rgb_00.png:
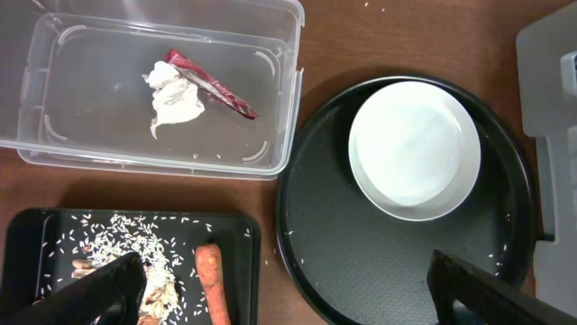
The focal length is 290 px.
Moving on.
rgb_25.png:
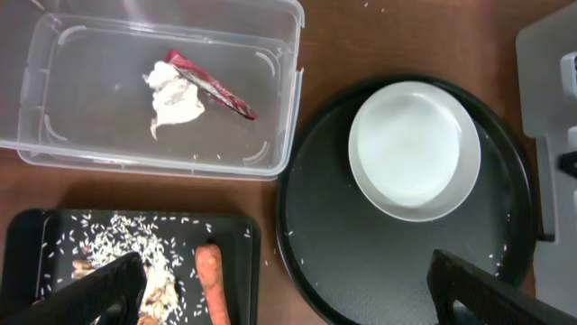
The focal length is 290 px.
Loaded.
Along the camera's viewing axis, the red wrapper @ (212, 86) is 34.7 cm out.
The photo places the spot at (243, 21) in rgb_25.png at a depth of 35.7 cm.
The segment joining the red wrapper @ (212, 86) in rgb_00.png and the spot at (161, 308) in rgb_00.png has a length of 27.2 cm.
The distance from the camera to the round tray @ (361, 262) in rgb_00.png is 38.7 cm.
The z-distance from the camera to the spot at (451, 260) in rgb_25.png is 8.4 cm.
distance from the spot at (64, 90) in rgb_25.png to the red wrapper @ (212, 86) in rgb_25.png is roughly 19.0 cm
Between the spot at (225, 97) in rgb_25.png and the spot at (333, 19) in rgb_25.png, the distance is 20.2 cm.
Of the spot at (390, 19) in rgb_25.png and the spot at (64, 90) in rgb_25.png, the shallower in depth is the spot at (64, 90) in rgb_25.png.
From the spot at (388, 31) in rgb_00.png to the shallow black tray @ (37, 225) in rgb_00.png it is 51.9 cm.
